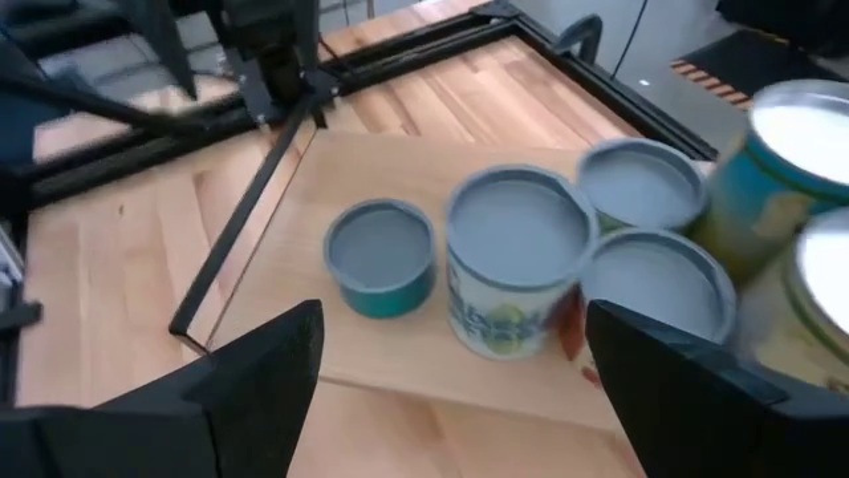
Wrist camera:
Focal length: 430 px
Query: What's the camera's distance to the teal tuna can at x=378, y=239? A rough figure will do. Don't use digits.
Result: twenty-six centimetres
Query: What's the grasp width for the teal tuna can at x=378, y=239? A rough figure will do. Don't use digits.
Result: six centimetres
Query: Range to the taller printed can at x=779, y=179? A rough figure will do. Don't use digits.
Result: eighteen centimetres
